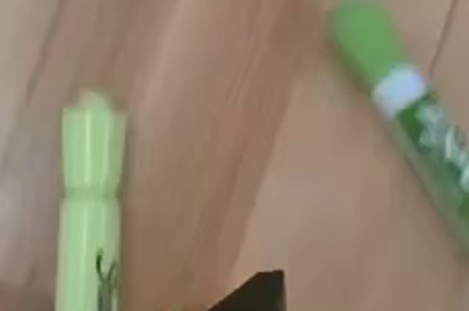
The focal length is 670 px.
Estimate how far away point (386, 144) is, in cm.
22.4
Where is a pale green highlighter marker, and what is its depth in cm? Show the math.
Position in the image: (433, 140)
Opposite edges: (418, 170), (466, 139)
Apparent span = sqrt((466 - 418)^2 + (170 - 139)^2) = 57 px
Actual span ≈ 1.8 cm
Depth = focal length * actual span / apparent span = 670 * 1.8 / 57 = 21.2 cm
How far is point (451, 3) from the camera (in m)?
0.232
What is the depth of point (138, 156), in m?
0.205
